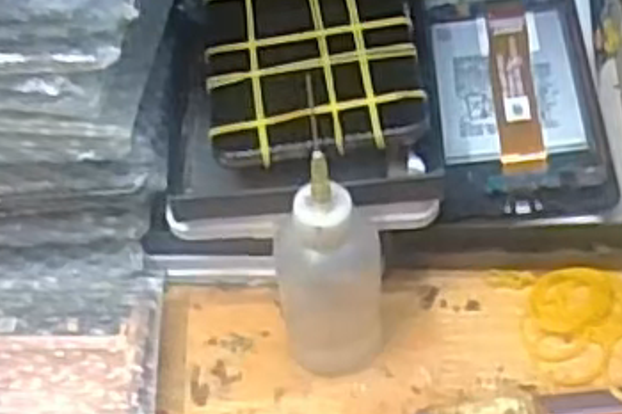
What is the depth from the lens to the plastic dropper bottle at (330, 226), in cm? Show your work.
Opposite edges: (309, 74), (317, 374)
True size across the line of sight ≈ 10.1 cm
Size in the image = √((317 − 309)² + (374 − 74)²) = 300 px
Focal length ≈ 1040 px
Distance = focal length × true size / size in the image = 1040 × 10.1 / 300 = 35.0 cm
